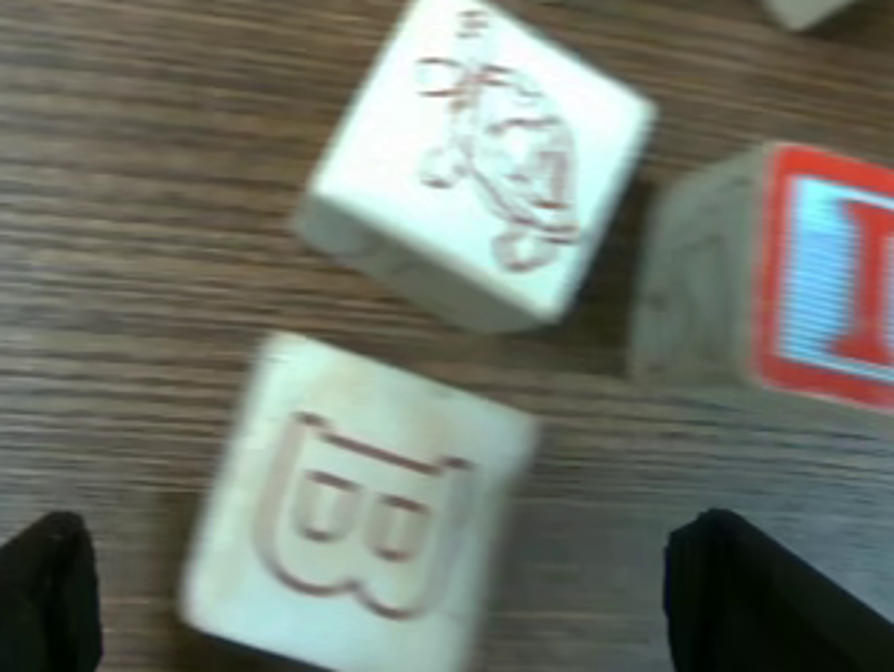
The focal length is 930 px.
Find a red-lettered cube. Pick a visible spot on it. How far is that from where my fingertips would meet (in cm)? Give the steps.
Where the fingertips would meet: pixel (389, 562), depth ≈ 9.5 cm
Red-lettered cube: pixel (812, 250), depth ≈ 10.9 cm
Forward = object depth - fingertip depth = 10.9 - 9.5 = 1.4 cm
Right of the fingertips ≈ 5.0 cm
Down from the fingertips ≈ -3.2 cm
Total distance = √(forward² + right² + down²) = √(1.4² + 5.0² + (-3.2)²) = 6.1 cm
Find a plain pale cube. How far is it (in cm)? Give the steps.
Pixel: (375, 464)
Opposite edges: (314, 662), (401, 372)
Size in pixels = √((401 - 314)² + (662 - 372)²) = 303 px
Actual size ≈ 3.0 cm
Depth = focal length × actual size / size in pixels = 930 × 3.0 / 303 = 9.2 cm
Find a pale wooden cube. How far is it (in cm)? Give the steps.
Pixel: (469, 178)
Opposite edges: (358, 100), (602, 238)
Size in pixels = √((602 - 358)² + (238 - 100)²) = 280 px
Actual size ≈ 3.1 cm
Depth = focal length × actual size / size in pixels = 930 × 3.1 / 280 = 10.3 cm
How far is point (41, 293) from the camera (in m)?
0.121
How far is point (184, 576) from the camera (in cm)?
11.9
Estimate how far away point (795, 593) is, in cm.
7.4
